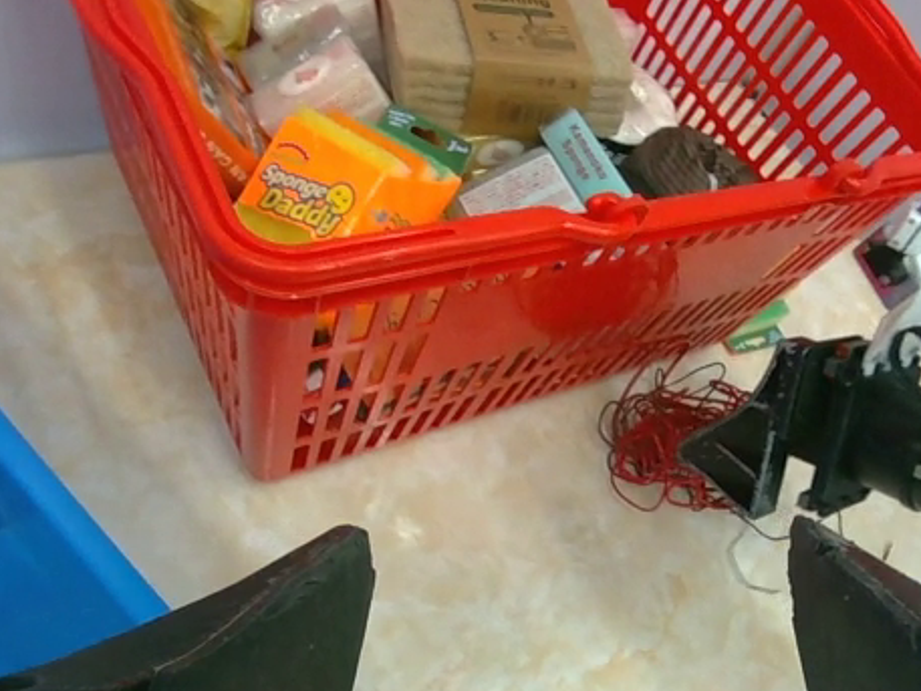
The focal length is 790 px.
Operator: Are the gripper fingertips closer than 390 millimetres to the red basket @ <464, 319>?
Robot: yes
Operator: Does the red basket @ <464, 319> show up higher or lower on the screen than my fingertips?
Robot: higher
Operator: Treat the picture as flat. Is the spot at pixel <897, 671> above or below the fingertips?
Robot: below
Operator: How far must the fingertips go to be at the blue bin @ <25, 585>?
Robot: 351 millimetres
